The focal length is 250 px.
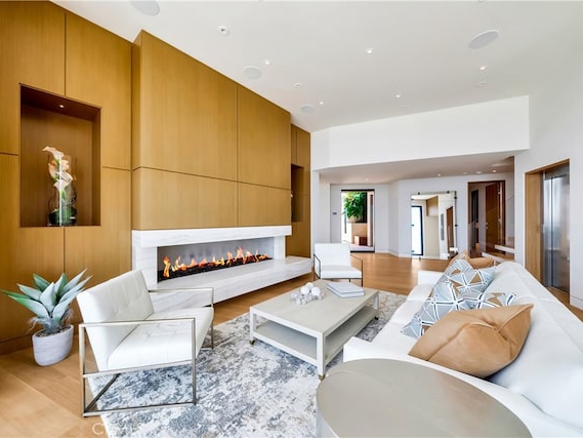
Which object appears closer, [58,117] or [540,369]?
[540,369]

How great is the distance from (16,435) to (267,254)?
4.11 meters

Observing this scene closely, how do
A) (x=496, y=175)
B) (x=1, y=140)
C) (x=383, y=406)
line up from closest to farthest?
(x=383, y=406) < (x=1, y=140) < (x=496, y=175)

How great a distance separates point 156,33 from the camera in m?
2.95

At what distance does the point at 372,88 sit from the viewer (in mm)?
4265

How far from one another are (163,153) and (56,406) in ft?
8.45

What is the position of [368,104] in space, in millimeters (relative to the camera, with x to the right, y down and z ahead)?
(1466, -2209, 4844)

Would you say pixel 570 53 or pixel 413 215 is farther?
pixel 413 215

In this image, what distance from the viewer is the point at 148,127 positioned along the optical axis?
2.96 m

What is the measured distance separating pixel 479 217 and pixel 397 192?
2561 millimetres

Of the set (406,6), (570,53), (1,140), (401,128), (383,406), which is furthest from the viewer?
(401,128)

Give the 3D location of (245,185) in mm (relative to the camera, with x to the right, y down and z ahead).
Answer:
(-810, -586, 4285)

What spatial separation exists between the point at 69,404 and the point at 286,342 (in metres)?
1.59

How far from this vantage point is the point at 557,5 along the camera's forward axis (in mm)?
2645

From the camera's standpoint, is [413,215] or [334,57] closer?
[334,57]

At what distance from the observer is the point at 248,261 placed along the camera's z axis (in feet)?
16.2

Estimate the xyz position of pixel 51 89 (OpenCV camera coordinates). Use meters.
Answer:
(-2.48, -1.33, 2.47)

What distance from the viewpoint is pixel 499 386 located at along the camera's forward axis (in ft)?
3.40

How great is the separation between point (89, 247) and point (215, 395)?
2194mm

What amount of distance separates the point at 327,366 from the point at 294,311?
528 millimetres

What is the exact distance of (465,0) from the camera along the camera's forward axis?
2.55 metres

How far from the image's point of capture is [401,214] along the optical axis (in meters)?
8.28

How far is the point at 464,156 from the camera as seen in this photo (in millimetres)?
5210
